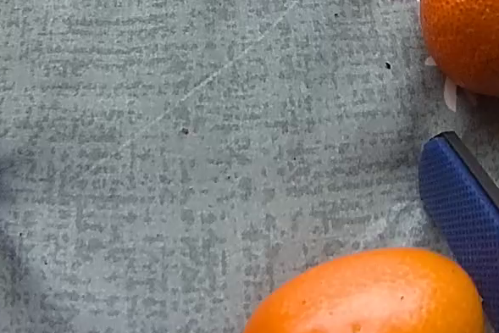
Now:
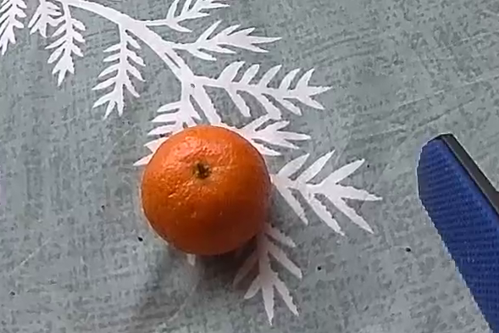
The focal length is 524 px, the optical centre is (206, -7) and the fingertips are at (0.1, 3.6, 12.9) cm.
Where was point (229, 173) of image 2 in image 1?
out of view
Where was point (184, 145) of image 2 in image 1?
out of view
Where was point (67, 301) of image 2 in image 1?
[278, 147]
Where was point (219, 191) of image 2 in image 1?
out of view
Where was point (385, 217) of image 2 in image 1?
out of view
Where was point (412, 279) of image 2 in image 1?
out of view
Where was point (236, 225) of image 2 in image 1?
out of view
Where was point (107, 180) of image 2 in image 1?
out of view
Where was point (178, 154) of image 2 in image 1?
out of view
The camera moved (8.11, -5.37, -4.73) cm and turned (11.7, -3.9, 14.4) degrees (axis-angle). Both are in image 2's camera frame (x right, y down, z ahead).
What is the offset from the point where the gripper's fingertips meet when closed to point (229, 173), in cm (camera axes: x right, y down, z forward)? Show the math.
Match in image 1: out of view, so can't triangulate
Depth ≈ 14.2 cm
Right of the camera ≈ 0.6 cm
Down from the camera ≈ 5.1 cm
Offset = (right, down, depth) - fingertips = (0.6, 5.1, 14.2) - (0.1, 3.6, 12.9) = (0.5, 1.5, 1.3) cm
Between the fingers? maybe
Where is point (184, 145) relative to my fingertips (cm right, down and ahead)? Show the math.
Match in image 1: out of view, so can't triangulate
Depth ≈ 15.0 cm
Right of the camera ≈ -0.7 cm
Down from the camera ≈ 4.5 cm
Offset = (right, down, depth) - fingertips = (-0.7, 4.5, 15.0) - (0.1, 3.6, 12.9) = (-0.8, 0.9, 2.1) cm
Between the fingers? no
